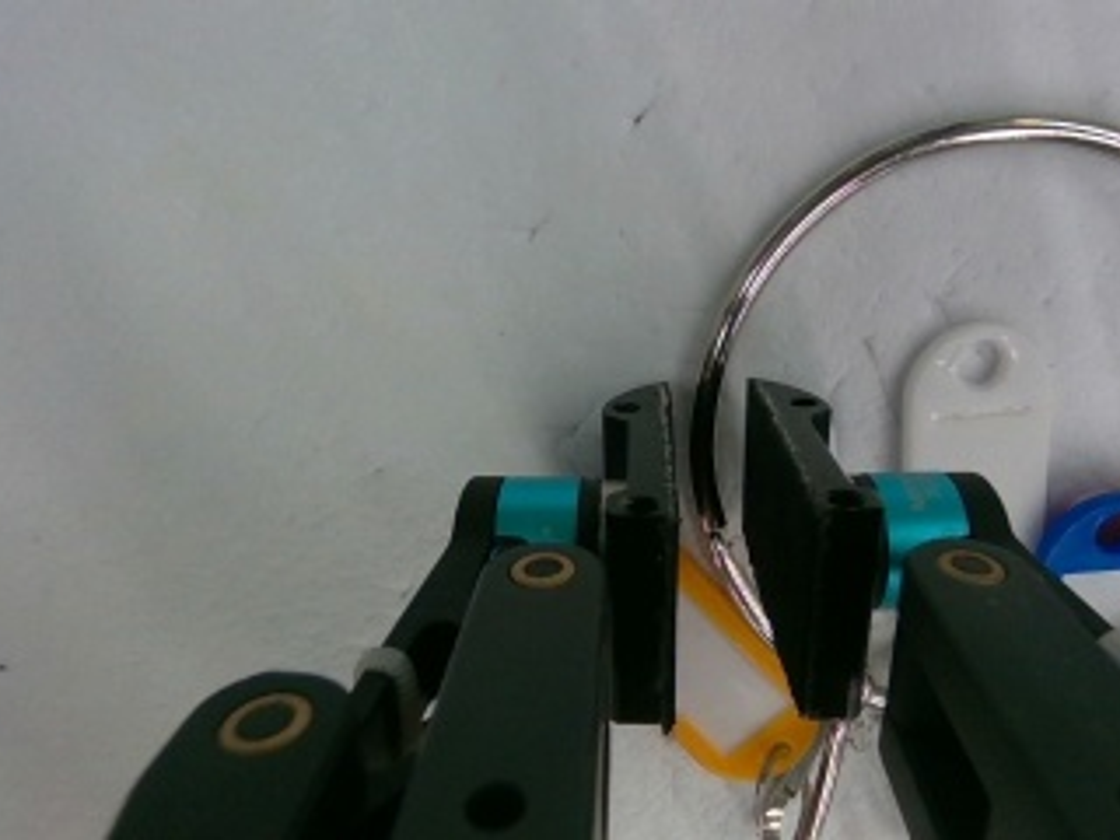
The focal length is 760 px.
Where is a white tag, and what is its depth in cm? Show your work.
Pixel: (978, 390)
Edges: (905, 427), (1048, 438)
Apparent size = √((1048 - 905)² + (438 - 427)²) = 143 px
Actual size ≈ 2.2 cm
Depth = focal length · actual size / apparent size = 760 · 2.2 / 143 = 11.7 cm
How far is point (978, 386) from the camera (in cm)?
10.8
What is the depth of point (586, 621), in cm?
6.0
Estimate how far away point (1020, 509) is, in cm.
11.3
